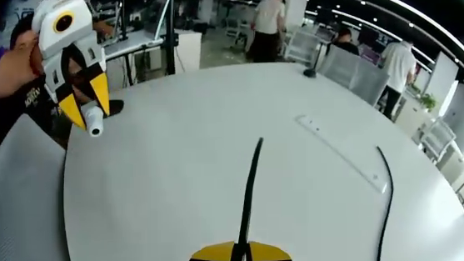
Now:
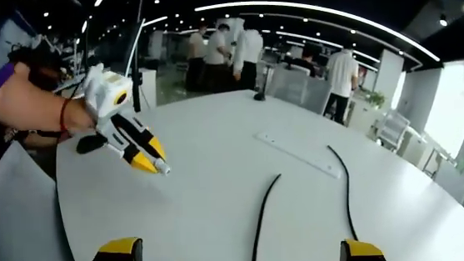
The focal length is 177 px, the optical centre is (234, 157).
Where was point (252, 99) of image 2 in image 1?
[301, 75]
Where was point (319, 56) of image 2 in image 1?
[375, 42]
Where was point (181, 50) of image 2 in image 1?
[232, 16]
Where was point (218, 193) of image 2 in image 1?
[236, 188]
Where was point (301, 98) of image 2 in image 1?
[351, 82]
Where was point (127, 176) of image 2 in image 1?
[137, 150]
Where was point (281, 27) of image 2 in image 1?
[338, 6]
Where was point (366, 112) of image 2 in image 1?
[415, 113]
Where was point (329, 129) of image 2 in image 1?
[380, 126]
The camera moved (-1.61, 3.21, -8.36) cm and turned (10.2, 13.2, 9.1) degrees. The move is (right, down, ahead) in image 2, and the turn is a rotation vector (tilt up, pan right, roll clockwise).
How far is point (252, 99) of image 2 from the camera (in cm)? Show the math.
Same point in image 1: (301, 75)
Lens distortion: too large to triangulate
Estimated depth ≈ 98.8 cm
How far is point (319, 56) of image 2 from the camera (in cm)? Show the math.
Same point in image 1: (375, 42)
Lens distortion: too large to triangulate
Estimated depth ≈ 262.8 cm
